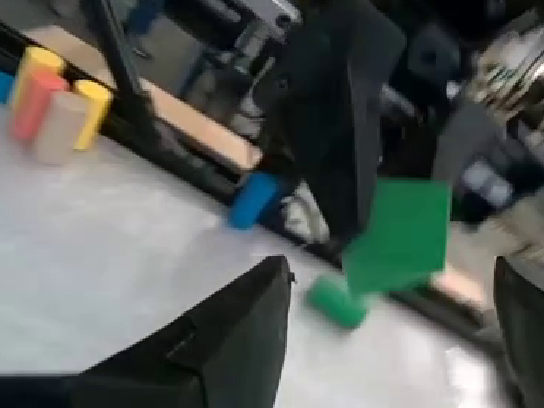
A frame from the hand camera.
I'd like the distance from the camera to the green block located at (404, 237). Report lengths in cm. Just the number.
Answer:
14.2
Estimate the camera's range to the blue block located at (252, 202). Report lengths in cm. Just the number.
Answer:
51.6
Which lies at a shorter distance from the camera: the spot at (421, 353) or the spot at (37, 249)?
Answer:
spot at (37, 249)
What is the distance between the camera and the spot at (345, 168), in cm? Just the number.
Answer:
15.4
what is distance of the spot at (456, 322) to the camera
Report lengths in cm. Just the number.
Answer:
59.2
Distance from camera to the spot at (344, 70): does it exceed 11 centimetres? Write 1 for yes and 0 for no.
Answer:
1
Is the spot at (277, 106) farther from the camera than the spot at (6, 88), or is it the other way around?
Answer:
spot at (6, 88)
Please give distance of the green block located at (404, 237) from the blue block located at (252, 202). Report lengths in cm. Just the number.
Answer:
38.0
